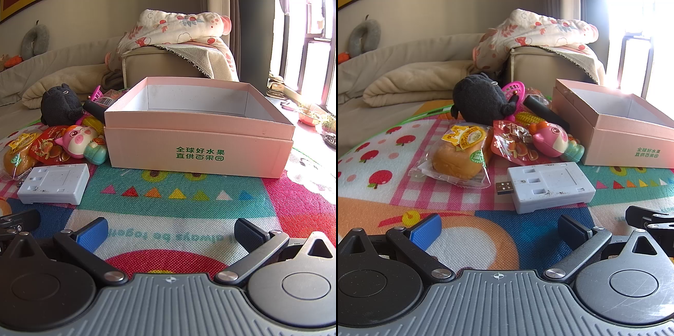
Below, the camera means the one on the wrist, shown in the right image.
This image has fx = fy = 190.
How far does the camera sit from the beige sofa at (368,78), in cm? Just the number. 88.4
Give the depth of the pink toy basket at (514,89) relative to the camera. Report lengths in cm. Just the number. 30.8
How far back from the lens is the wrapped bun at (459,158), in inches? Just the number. 7.2
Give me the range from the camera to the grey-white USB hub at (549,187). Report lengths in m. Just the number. 0.167
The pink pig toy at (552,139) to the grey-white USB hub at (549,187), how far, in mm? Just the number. 58
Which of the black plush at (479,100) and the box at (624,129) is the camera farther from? black plush
